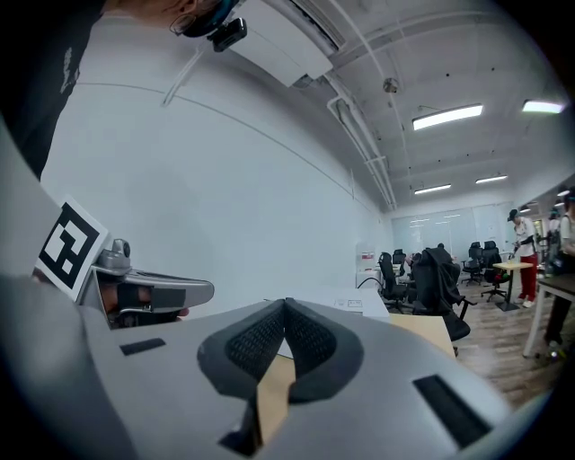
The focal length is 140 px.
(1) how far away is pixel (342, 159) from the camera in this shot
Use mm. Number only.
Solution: 2000
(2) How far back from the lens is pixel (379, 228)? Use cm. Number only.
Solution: 337
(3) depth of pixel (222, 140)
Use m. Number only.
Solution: 0.71
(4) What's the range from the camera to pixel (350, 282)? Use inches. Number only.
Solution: 69
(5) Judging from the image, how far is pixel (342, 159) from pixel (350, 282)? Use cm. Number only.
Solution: 192
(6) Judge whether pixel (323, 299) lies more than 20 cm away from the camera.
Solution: yes
